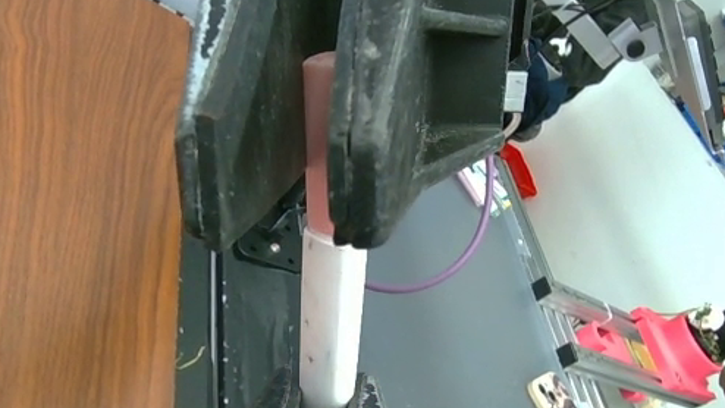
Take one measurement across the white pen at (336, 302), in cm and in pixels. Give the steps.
Actual size: about 1.2 cm
Endpoints: (302, 302), (362, 303)
Size in the image = sqrt((362 - 302)^2 + (303 - 302)^2) = 60 px
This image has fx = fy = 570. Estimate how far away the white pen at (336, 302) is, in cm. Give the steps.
Depth = focal length * actual size / size in the image = 570 * 1.2 / 60 = 11.4 cm
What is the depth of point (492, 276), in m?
0.804
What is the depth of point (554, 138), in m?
2.932
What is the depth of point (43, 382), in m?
0.347
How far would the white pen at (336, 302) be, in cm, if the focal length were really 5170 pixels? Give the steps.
Depth = focal length * actual size / size in the image = 5170 * 1.2 / 60 = 103.4 cm
